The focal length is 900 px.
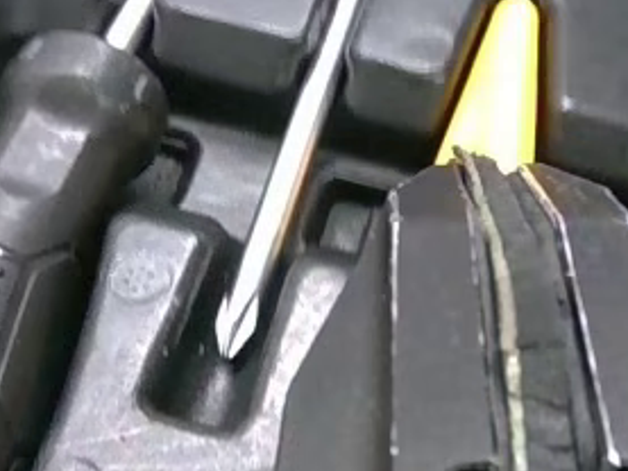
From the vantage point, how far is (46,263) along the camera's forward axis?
0.098m

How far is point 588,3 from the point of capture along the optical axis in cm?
11.8

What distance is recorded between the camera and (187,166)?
4.64 inches

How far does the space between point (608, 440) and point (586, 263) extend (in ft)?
0.053

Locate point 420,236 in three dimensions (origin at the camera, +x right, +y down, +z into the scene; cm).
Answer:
(0.9, 0.0, 7.1)

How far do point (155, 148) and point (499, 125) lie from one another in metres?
0.042

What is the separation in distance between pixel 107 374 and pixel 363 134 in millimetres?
45

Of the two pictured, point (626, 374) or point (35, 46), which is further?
point (35, 46)

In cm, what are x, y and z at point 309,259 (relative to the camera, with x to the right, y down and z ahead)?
(0.0, 0.3, 10.0)

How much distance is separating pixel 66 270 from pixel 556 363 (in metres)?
0.058

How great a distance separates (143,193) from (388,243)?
2.00 inches

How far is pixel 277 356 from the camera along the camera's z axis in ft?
0.309

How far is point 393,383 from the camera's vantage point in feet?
0.196

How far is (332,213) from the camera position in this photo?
0.116 m

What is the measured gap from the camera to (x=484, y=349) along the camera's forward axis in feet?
0.200

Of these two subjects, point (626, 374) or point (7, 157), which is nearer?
point (626, 374)

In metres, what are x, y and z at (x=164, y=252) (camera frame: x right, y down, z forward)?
(-0.016, 0.002, 0.099)

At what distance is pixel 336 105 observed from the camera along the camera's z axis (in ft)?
0.378

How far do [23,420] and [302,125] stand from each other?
4.6cm

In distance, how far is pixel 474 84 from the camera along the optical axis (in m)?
0.112

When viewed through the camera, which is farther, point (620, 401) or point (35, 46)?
point (35, 46)
